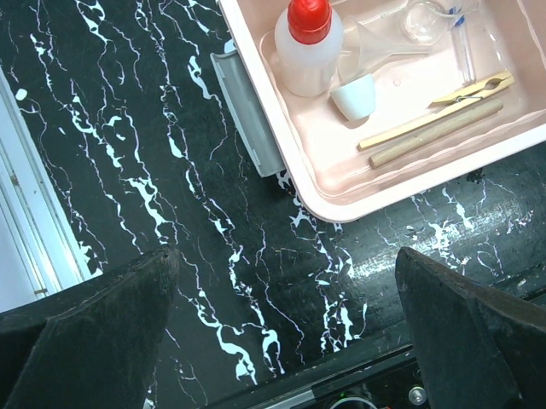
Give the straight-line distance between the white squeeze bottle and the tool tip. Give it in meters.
0.20
